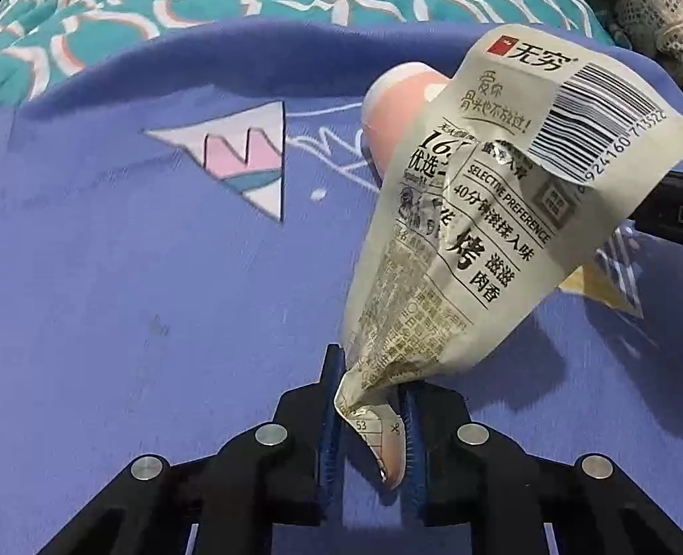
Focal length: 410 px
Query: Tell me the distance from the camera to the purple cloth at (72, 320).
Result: Looks like 13.8 cm.
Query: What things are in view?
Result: A food wrapper held in black gripper jaws, a pink and white object behind it, a blue-purple printed cloth and a teal patterned fabric.
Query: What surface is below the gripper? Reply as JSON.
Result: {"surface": "blue-purple printed cloth"}
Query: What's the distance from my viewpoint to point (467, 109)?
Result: Estimated at 8.8 cm.
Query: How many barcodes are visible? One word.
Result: One
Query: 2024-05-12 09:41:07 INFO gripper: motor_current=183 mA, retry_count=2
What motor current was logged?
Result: 183 mA
